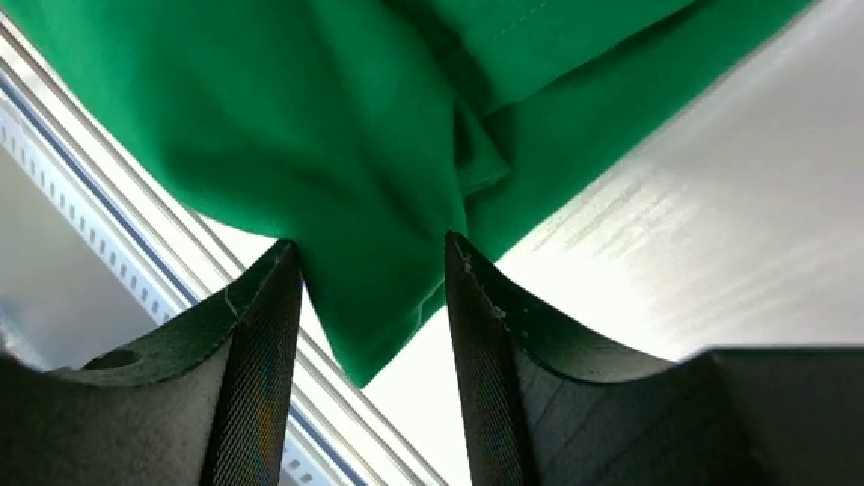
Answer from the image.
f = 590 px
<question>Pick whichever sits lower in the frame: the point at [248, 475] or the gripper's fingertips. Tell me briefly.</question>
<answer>The point at [248, 475] is lower in the frame.</answer>
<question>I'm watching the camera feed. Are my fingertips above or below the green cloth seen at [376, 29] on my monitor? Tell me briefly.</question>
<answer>The fingertips appear below the green cloth seen at [376, 29] in the camera image.</answer>
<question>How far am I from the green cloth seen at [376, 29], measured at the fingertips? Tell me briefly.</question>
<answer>5.5 centimeters from the fingertips.</answer>
